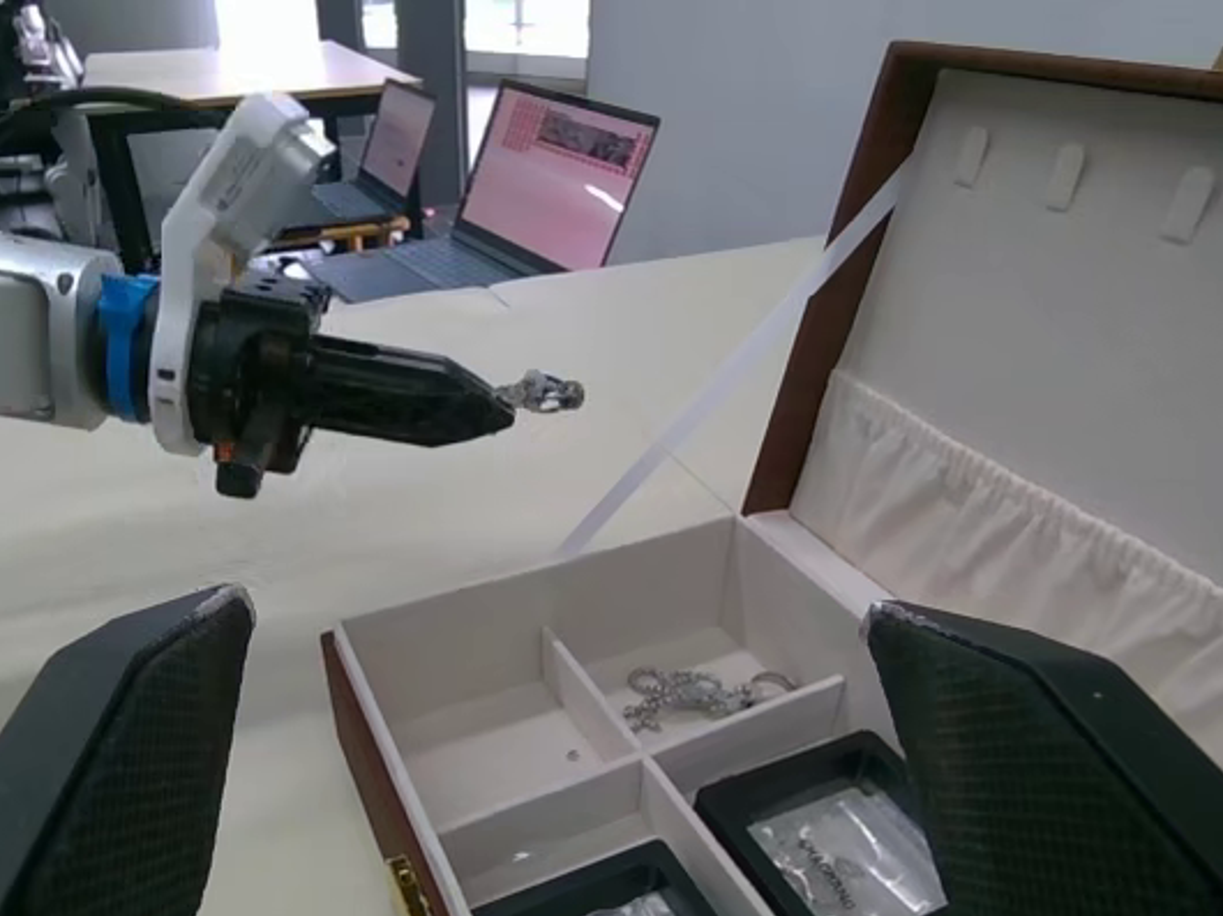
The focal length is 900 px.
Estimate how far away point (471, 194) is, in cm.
121.4
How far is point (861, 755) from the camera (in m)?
0.287
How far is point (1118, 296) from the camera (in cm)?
23.6
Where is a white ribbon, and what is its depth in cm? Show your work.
Position in the image: (783, 317)
Endpoints: (565, 557), (899, 187)
Apparent size = √((899 − 565)² + (557 − 187)²) = 498 px
Physical size ≈ 16.7 cm
Distance = focal length × physical size ÷ apparent size = 900 × 16.7 ÷ 498 = 30.2 cm
